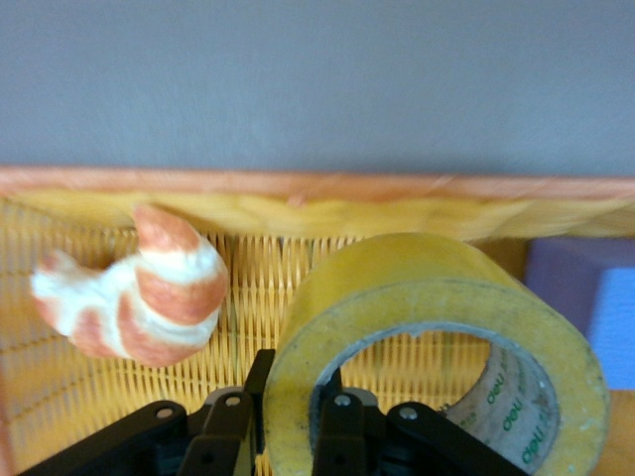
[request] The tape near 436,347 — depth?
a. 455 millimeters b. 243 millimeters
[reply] b
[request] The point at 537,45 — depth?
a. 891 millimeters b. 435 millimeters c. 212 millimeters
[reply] c
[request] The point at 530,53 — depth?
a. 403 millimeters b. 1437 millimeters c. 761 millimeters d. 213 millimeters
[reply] d
